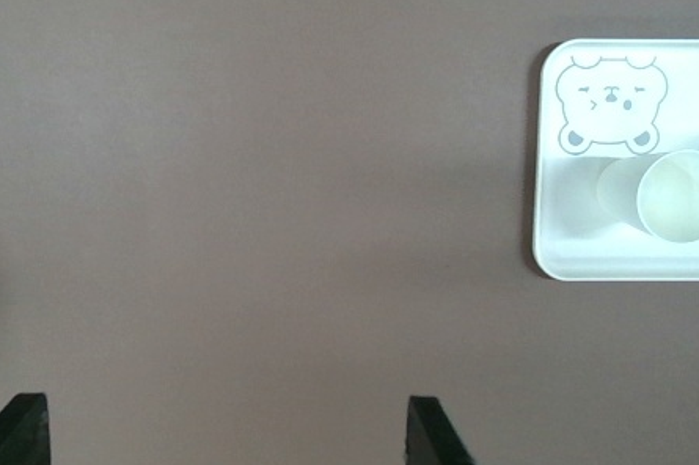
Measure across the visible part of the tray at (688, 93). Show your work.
Real size ≈ 22.0 cm
Edges: (647, 41), (647, 278)
Size in pixels = 278 - 41 = 237 px
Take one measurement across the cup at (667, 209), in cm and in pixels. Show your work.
Real size ≈ 7.1 cm
Edges: (659, 155), (672, 240)
Size in pixels = √((672 - 659)² + (240 - 155)²) = 86 px
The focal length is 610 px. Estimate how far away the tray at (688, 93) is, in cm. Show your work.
Distance from the camera = focal length × real size / size in pixels = 610 × 22.0 / 237 = 56.6 cm
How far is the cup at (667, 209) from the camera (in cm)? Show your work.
Distance from the camera = focal length × real size / size in pixels = 610 × 7.1 / 86 = 50.4 cm
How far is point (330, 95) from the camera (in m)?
0.560
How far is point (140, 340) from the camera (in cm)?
58.4
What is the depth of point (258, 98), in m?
0.561
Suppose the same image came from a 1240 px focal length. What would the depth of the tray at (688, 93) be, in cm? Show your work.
Distance from the camera = focal length × real size / size in pixels = 1240 × 22.0 / 237 = 115.1 cm
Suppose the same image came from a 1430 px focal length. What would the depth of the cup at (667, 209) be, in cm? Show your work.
Distance from the camera = focal length × real size / size in pixels = 1430 × 7.1 / 86 = 118.1 cm
